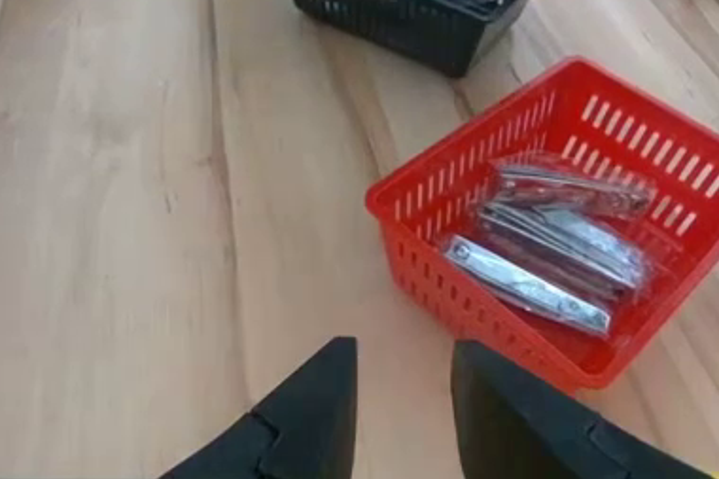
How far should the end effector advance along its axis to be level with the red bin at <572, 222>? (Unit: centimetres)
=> approx. 18.7 centimetres
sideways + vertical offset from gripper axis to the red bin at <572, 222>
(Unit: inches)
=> right: 3.6 inches, then down: 1.3 inches
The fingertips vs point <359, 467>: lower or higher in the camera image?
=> higher
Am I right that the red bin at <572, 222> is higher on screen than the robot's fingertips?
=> yes
